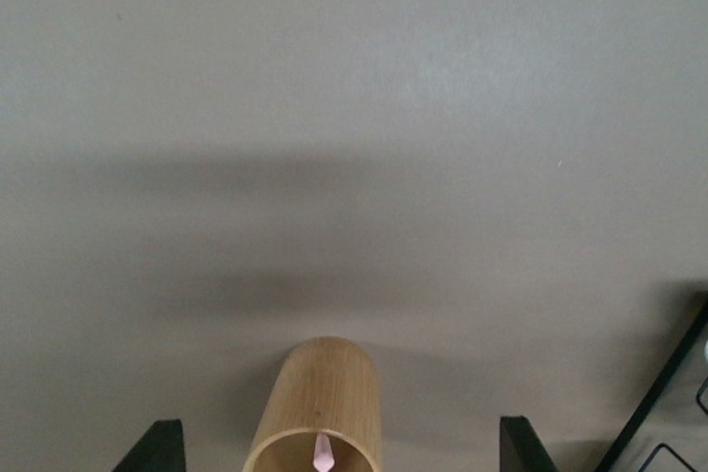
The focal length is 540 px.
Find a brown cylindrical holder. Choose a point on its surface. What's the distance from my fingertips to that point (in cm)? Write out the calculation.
Where the fingertips would meet: pixel (344, 422), depth ≈ 16.4 cm
Brown cylindrical holder: pixel (325, 392), depth ≈ 34.1 cm
Ahead = object depth − fingertip depth = 34.1 − 16.4 = 17.7 cm
Right of the fingertips ≈ -2.3 cm
Down from the fingertips ≈ 4.5 cm
Total distance = √(ahead² + right² + down²) = √(17.7² + (-2.3)² + 4.5²) = 18.4 cm
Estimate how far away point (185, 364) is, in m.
0.43
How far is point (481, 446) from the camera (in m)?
0.45
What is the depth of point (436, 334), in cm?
42.4
